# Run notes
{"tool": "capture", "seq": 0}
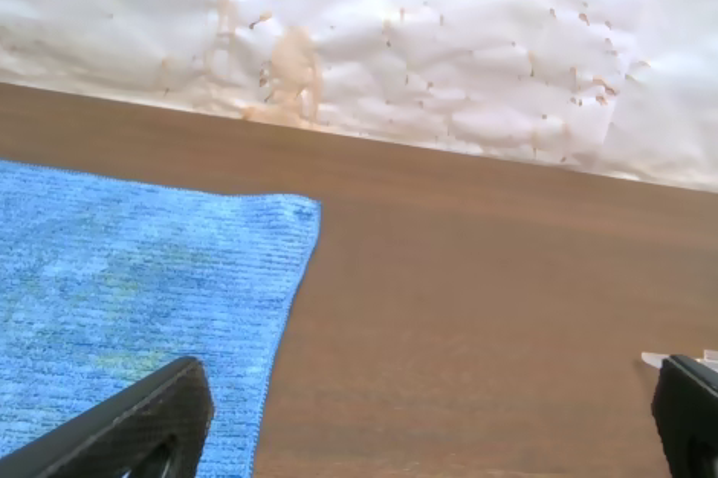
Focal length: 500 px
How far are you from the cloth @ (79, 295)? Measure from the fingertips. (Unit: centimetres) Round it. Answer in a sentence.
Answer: From the fingertips, the distance to the cloth @ (79, 295) comes to 31 centimeters.
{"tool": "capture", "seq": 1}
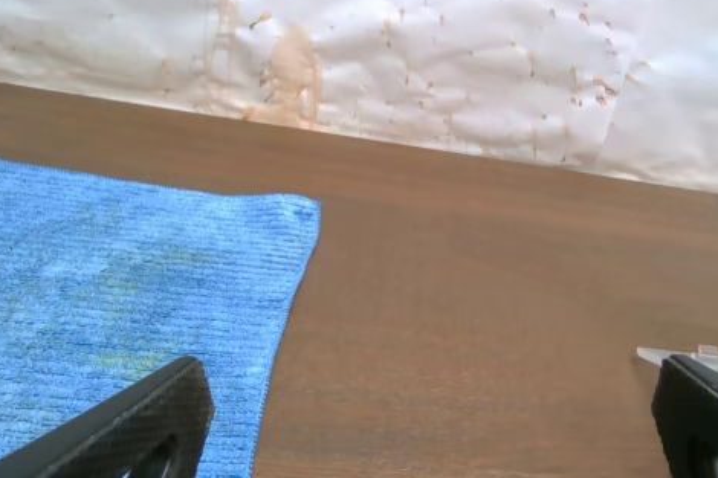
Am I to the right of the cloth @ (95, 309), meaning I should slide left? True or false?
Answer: true
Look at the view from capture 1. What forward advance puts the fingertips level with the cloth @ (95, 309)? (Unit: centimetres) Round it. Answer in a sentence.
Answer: The forward distance from the fingertips along the gripper's pointing direction to the cloth @ (95, 309) is 16 centimeters.
